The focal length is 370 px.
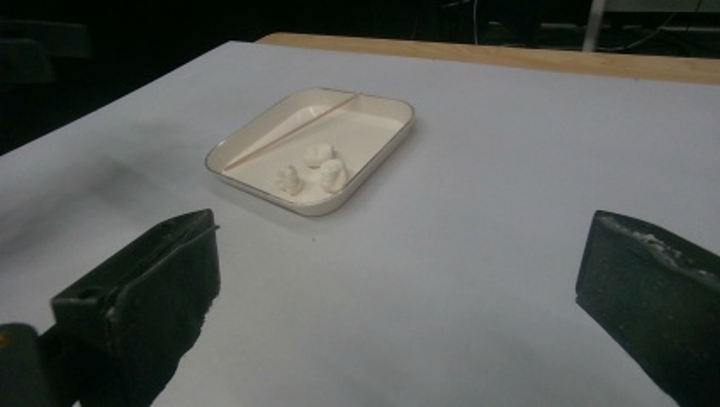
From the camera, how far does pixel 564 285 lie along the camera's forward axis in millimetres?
194

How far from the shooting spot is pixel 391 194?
27.3cm

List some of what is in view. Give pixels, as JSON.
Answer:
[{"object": "tray", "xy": [386, 134]}]

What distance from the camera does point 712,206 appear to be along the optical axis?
0.21 meters

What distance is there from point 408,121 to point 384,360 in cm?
19.5

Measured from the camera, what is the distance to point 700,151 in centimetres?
24.7

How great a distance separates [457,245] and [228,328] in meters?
0.14

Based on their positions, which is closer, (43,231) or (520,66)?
(43,231)

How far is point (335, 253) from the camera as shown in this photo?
0.24 meters

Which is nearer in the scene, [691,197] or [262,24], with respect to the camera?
[691,197]

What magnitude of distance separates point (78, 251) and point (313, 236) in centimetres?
19.4

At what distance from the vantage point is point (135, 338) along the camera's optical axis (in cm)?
5.9

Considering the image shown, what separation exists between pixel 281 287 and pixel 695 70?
16.93 inches

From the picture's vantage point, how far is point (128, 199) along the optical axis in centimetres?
33.5

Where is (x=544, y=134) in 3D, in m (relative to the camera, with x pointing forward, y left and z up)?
(0.292, -0.147, 0.054)

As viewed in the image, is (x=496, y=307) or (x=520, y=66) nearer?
(x=496, y=307)

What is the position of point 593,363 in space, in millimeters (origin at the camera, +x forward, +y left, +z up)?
(164, -105, -72)

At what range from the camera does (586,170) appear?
254 millimetres
